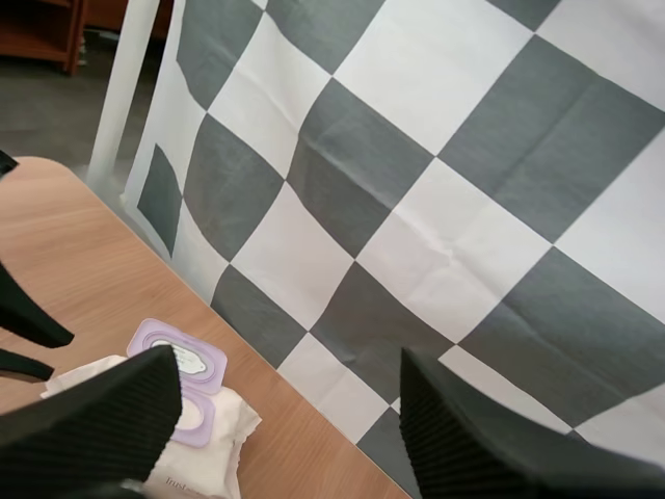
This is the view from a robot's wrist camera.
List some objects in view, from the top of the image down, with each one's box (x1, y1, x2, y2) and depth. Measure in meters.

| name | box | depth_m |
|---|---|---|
| checkered curtain | [126, 0, 665, 497] | 0.429 |
| white metal pole | [86, 0, 159, 200] | 0.575 |
| white wet wipes pack | [42, 356, 261, 499] | 0.372 |

